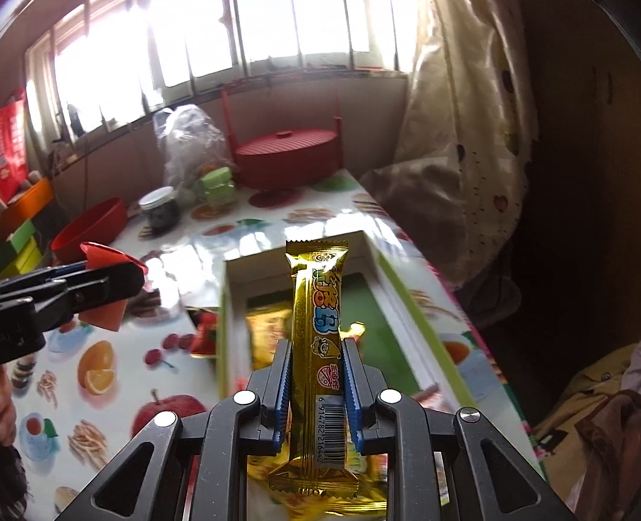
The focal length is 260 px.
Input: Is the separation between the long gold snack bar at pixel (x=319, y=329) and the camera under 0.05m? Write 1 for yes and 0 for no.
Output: 0
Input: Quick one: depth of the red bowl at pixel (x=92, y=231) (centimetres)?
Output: 37.2
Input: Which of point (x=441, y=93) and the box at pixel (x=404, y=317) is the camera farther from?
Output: point (x=441, y=93)
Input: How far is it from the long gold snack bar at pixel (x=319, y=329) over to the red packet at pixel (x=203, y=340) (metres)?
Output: 0.133
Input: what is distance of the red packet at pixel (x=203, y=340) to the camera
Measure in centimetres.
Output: 19.5
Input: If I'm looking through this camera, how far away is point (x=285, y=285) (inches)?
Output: 10.3
